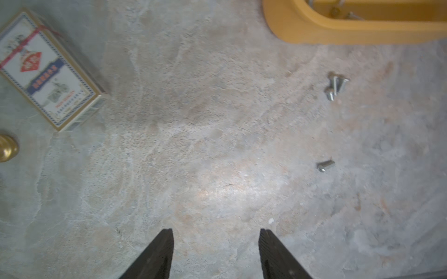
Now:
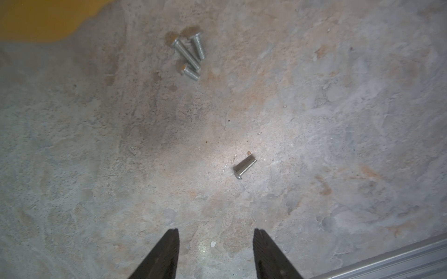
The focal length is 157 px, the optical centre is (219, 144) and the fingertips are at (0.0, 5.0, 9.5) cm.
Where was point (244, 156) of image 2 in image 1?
[327, 158]
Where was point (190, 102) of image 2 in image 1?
[318, 109]
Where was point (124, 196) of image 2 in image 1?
[240, 149]
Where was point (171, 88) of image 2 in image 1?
[314, 97]
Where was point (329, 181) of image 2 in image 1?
[362, 201]
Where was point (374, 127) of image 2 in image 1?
[394, 175]
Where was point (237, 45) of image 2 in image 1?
[354, 95]
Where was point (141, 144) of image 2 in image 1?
[277, 118]
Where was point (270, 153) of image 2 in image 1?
[341, 163]
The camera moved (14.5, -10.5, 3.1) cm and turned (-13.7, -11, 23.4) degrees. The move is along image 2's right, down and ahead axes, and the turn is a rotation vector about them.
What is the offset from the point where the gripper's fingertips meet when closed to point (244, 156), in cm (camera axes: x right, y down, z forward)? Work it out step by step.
Match in image 1: (327, 158)
Lens distortion: small
Without the rotation = (327, 158) rotated by (13.7, 11, -23.4) degrees = (372, 59)
Parallax in x = 372 - 244 = 128 px
Pixels from centre = 372 - 219 = 153 px
Depth = (focal length * move right - pixels from centre * move ahead) / parallax = (157 * 14.5 - 153 * 3.1) / 128 = (2276.5 - 474.3) / 128 = 1802.2 / 128 = 14.1 cm
Right of the camera = (x - centre x) * depth / focal length = (244 - 219) * 14.1 / 157 = 2.2 cm
Down from the camera = (y - centre y) * depth / focal length = (156 - 144) * 14.1 / 157 = 1.1 cm
From the fingertips = (right, down, depth) - fingertips = (2.2, 1.1, 14.1) - (0.0, 5.0, 9.5) = (2.2, -3.9, 4.6) cm
Would the fingertips close on that exact spot? no
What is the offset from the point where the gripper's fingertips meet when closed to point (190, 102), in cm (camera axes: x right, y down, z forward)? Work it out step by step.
Match in image 1: (318, 109)
Lens distortion: small
Without the rotation = (318, 109) rotated by (13.7, 11, -23.4) degrees = (344, 1)
Parallax in x = 344 - 190 = 154 px
Pixels from centre = 344 - 219 = 125 px
Depth = (focal length * move right - pixels from centre * move ahead) / parallax = (157 * 14.5 - 125 * 3.1) / 154 = (2276.5 - 387.5) / 154 = 1889 / 154 = 12.3 cm
Right of the camera: about -2.3 cm
Down from the camera: about -3.1 cm
From the fingertips = (right, down, depth) - fingertips = (-2.3, -3.1, 12.3) - (0.0, 5.0, 9.5) = (-2.3, -8.1, 2.8) cm
Would the fingertips close on that exact spot? no
